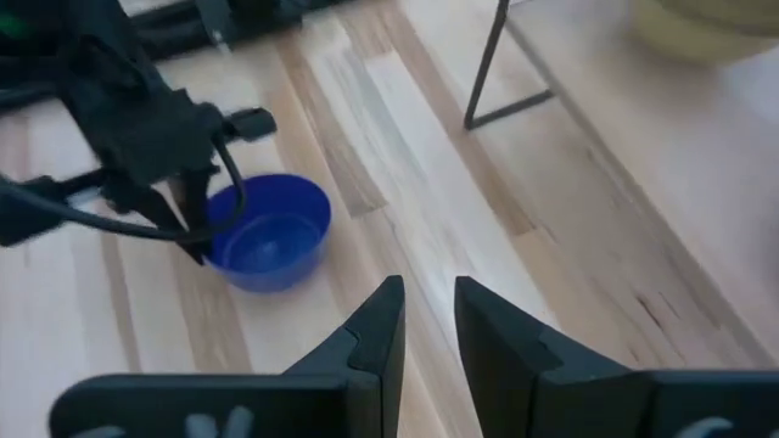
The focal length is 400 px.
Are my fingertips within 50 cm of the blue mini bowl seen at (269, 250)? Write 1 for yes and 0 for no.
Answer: 1
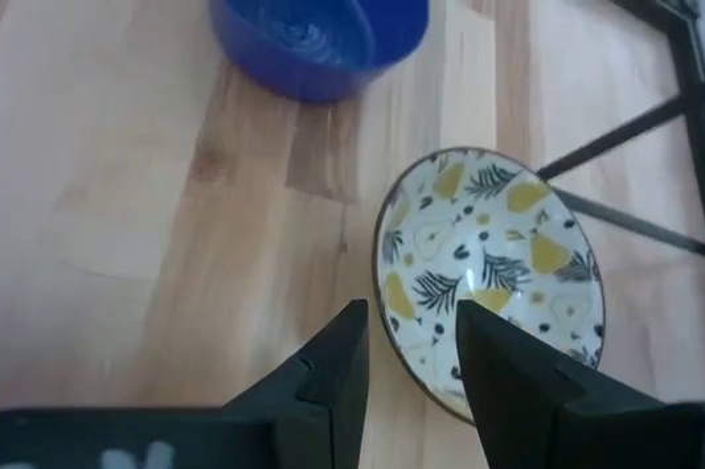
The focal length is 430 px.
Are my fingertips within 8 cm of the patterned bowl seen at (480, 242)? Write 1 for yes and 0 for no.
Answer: 0
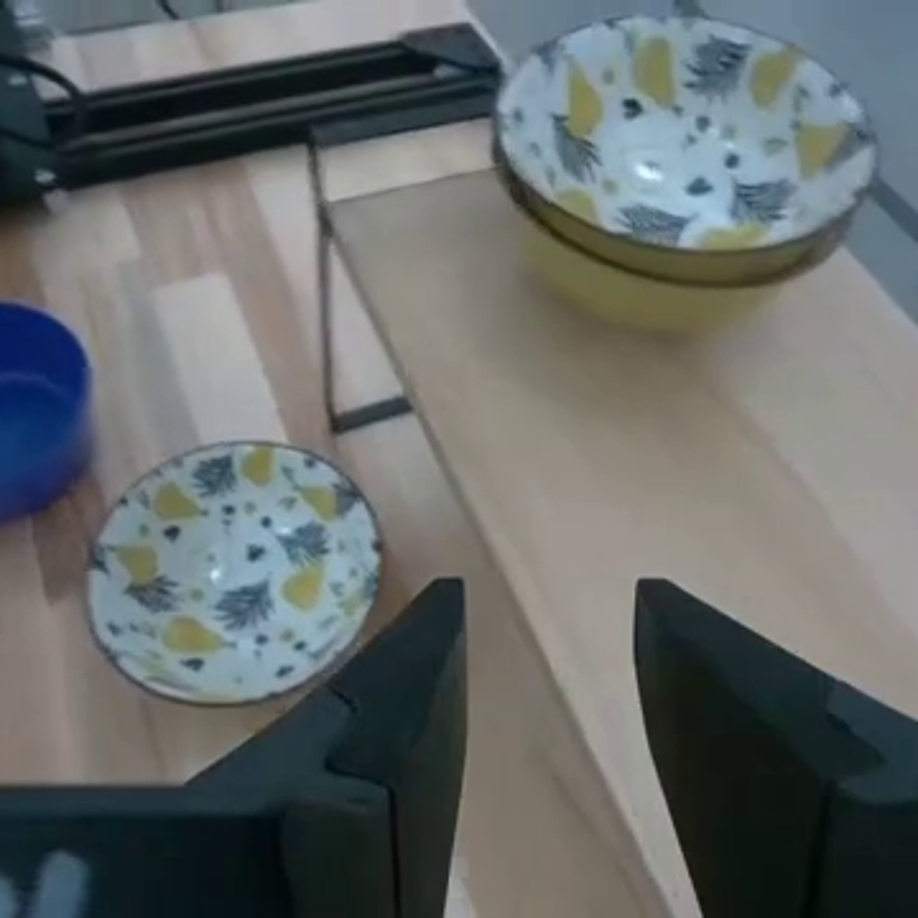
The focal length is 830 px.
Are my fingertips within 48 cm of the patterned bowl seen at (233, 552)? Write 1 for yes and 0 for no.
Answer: 1
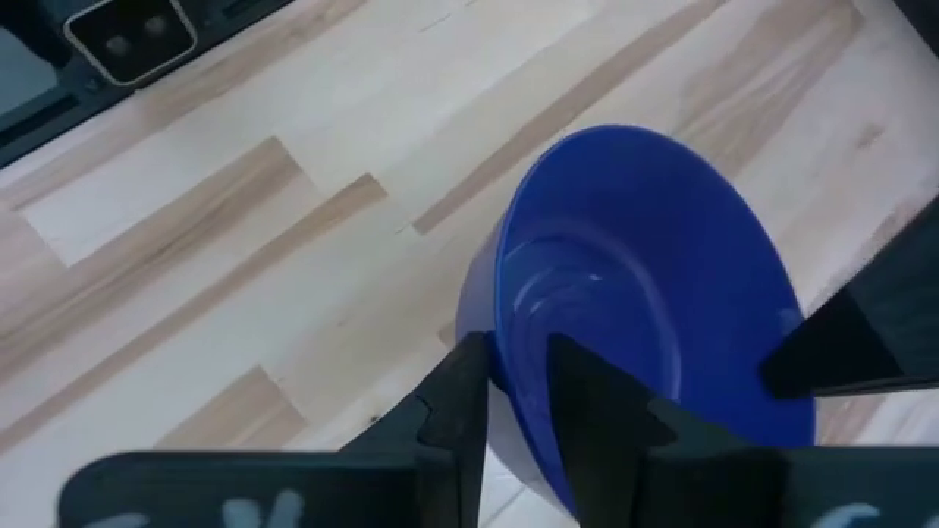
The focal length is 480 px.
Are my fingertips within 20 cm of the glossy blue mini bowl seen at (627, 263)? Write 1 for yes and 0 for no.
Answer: 1
